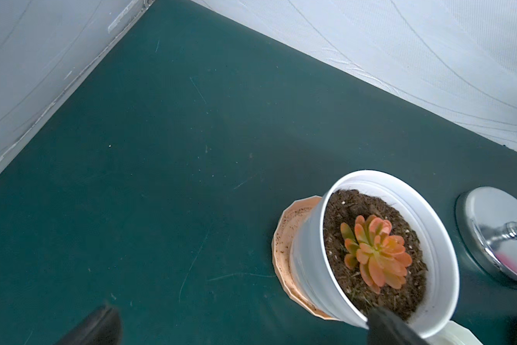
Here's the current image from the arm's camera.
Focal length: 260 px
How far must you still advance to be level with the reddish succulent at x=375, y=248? 10.5 centimetres
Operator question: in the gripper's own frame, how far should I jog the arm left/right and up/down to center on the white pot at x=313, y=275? 5.8 centimetres to the right, 7.8 centimetres down
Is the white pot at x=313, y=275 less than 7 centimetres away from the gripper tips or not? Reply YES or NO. NO
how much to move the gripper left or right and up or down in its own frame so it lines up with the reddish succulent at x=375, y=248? 10.9 centimetres to the right, 5.9 centimetres down
